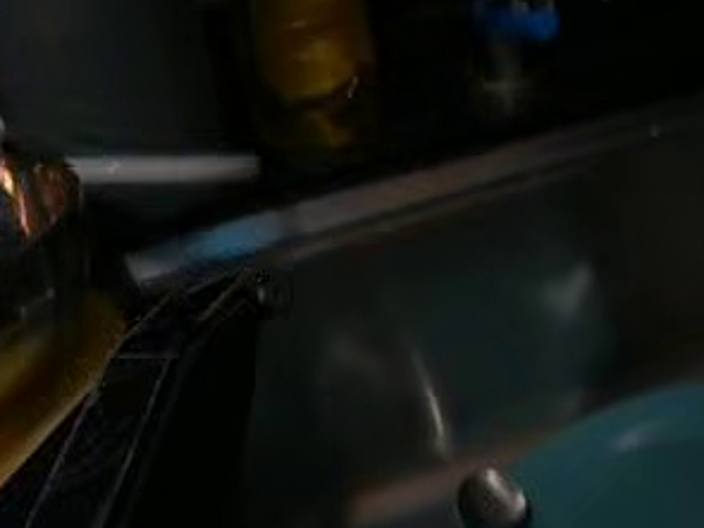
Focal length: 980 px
[request] Find the depth of the spot at pixel (x=130, y=115). Round it. Tell me briefly.
[reply] Roughly 52 cm.
[request] How far do you reckon the spot at pixel (x=581, y=244) is from the spot at pixel (x=34, y=285)? Round it. Tell me briefly.
[reply] roughly 35 cm
[request] Between the spot at pixel (x=411, y=393) and the spot at pixel (x=430, y=304), what's the distance? Round it. Tell me briefly.
[reply] I get 6 cm.
[request] Report the depth value at the spot at pixel (x=325, y=72). Round it. Tell me briefly.
[reply] Roughly 60 cm.
[request] Which sits further from the lens, the spot at pixel (x=34, y=285) or the spot at pixel (x=581, y=244)? Tell me briefly.
[reply] I think the spot at pixel (x=581, y=244).
